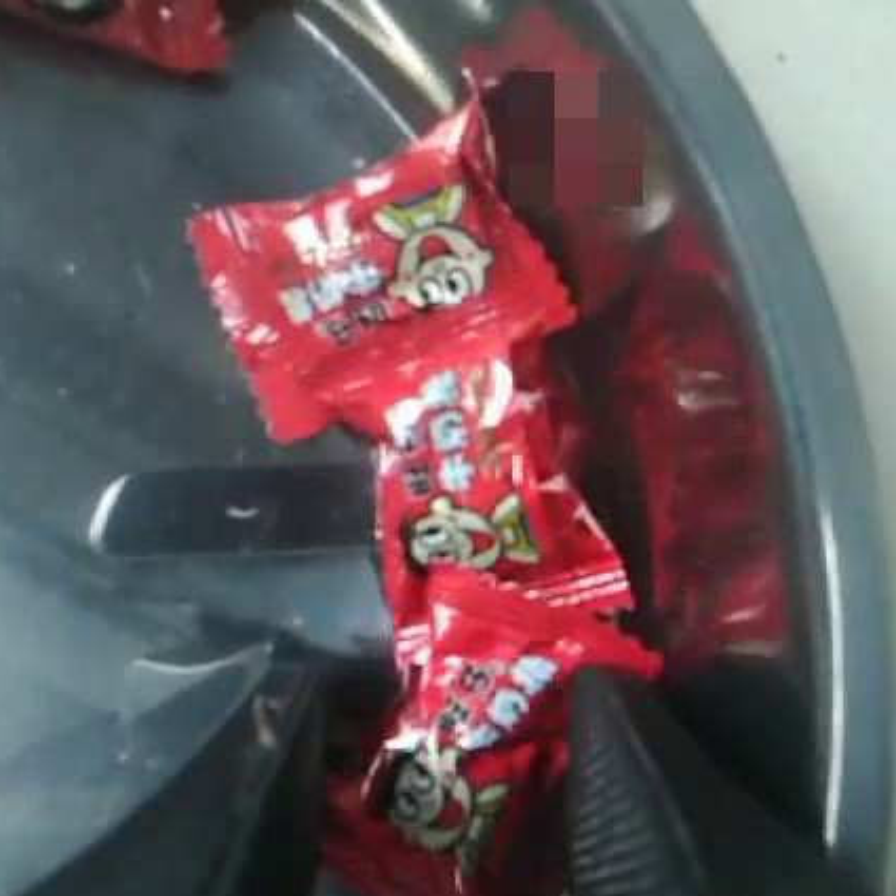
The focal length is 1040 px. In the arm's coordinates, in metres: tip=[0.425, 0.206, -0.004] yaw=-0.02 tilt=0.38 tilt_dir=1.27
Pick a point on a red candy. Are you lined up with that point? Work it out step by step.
Red candy: pixel (445, 833)
Going straight down, the gripper lands at: (454, 736)
Gap right in the image ≈ -0.002 m
Gap up in the image ≈ -0.008 m
Image right, in the arm's axes = (cos(yaw), sin(yaw)) = (cos(-0.02), sin(-0.02)) = (1.000, -0.020)
Image up, in the arm's axes = (-sin(yaw), cos(yaw)) = (0.020, 1.000)
Move = gap right × image right + gap up × image up = -0.002 × (1.000, -0.020) + (-0.008) × (0.020, 1.000) = (-0.002, -0.008) m
Goal = tip + move = (0.425, 0.206) + (-0.002, -0.008) = (0.423, 0.198) m
Distance to move = √((-0.002)² + (-0.008)²) = 0.008 m
Lined up (within 0.02 m)? 0.008 < 0.02, so yes
